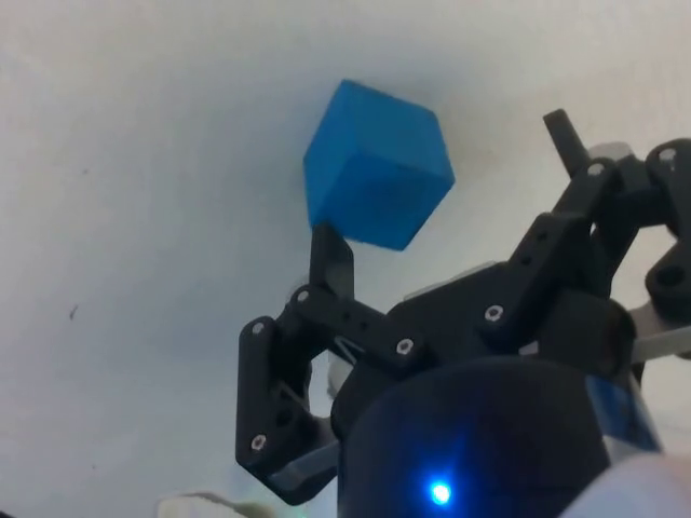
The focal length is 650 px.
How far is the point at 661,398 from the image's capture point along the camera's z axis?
563 millimetres

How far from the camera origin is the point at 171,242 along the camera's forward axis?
363 millimetres

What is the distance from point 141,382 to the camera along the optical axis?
18.43 inches

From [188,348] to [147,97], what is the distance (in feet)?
0.649

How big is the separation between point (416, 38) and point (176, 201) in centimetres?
14.6

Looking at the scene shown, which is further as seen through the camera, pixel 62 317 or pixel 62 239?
pixel 62 317

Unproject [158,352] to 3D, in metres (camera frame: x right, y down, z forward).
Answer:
(-0.127, 0.055, 0.442)

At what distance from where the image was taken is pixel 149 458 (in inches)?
21.96

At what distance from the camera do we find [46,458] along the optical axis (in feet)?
1.773

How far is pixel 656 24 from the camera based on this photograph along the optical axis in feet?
0.950

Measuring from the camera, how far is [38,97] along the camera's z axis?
0.287 meters

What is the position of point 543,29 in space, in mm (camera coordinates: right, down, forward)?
(85, -104, 286)

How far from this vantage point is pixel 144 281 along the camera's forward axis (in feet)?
1.265

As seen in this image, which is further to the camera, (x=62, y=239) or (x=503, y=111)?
(x=62, y=239)

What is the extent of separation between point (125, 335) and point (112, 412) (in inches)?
4.02

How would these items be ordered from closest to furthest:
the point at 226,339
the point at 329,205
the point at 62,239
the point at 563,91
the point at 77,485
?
1. the point at 329,205
2. the point at 563,91
3. the point at 62,239
4. the point at 226,339
5. the point at 77,485

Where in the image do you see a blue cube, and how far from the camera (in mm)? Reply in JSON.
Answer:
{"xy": [379, 179], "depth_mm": 273}

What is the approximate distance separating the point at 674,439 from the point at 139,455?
0.491m
